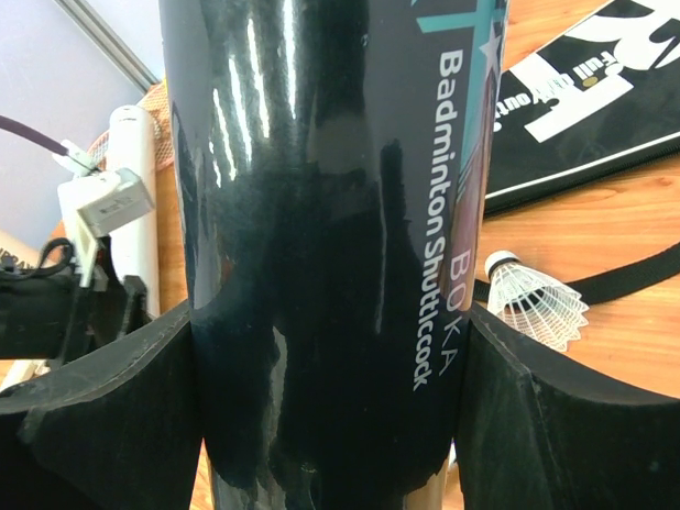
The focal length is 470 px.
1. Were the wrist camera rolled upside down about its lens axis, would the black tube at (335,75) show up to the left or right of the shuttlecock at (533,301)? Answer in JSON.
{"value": "right"}
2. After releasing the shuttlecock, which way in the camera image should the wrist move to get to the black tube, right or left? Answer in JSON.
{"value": "left"}
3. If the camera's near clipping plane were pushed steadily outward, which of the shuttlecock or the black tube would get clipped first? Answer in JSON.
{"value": "the black tube"}
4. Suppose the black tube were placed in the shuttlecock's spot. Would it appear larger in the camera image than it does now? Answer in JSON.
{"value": "no"}
